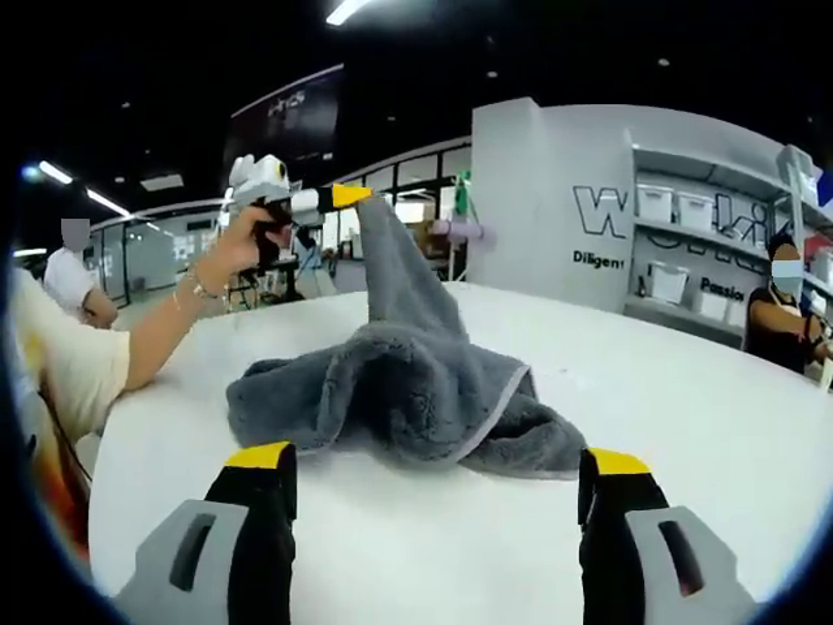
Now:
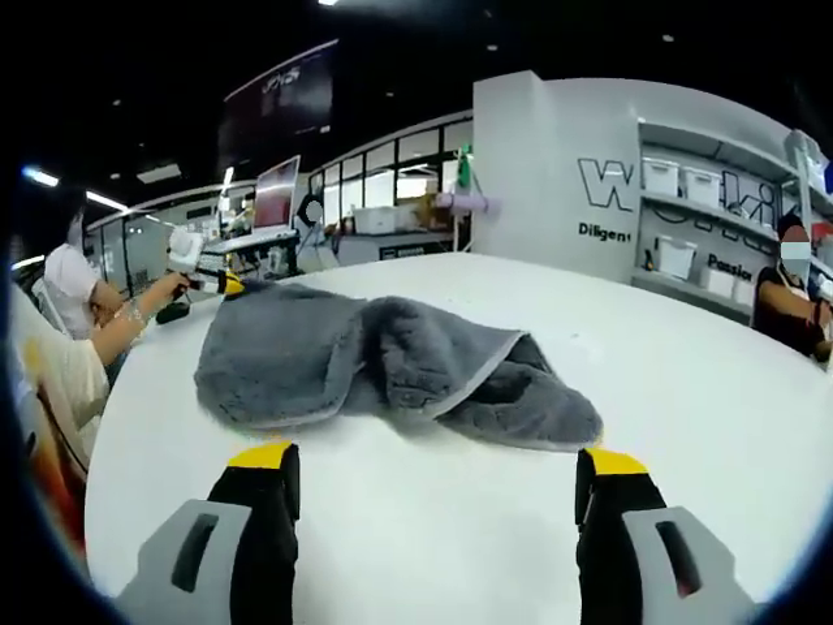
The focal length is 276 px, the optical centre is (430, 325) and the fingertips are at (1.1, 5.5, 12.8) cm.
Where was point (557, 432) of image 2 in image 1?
[554, 466]
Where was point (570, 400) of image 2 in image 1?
[565, 434]
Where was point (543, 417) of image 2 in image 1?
[540, 454]
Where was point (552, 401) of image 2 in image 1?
[549, 436]
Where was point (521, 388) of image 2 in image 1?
[521, 421]
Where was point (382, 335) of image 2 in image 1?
[381, 364]
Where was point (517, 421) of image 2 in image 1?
[517, 456]
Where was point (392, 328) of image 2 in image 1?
[391, 358]
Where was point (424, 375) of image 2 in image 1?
[425, 408]
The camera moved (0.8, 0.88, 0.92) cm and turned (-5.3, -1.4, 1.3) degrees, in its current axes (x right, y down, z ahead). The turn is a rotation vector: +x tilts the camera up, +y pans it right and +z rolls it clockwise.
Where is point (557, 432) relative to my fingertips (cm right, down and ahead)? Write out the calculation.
In image 1: (554, 466)
Lens distortion: too large to triangulate
Depth ≈ 17.4 cm
Right of the camera ≈ 9.2 cm
Down from the camera ≈ 7.8 cm
From the fingertips = (right, down, depth) − fingertips = (9.2, 7.8, 17.4) − (1.1, 5.5, 12.8) = (8.1, 2.3, 4.6) cm
Is that point where the fingertips would close? no
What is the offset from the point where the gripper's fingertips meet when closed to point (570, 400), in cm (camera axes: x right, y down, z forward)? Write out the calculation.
In image 1: (565, 434)
Lens distortion: too large to triangulate
Depth ≈ 18.2 cm
Right of the camera ≈ 10.4 cm
Down from the camera ≈ 5.6 cm
From the fingertips = (right, down, depth) − fingertips = (10.4, 5.6, 18.2) − (1.1, 5.5, 12.8) = (9.3, 0.1, 5.4) cm
Is that point where the fingertips would close? no
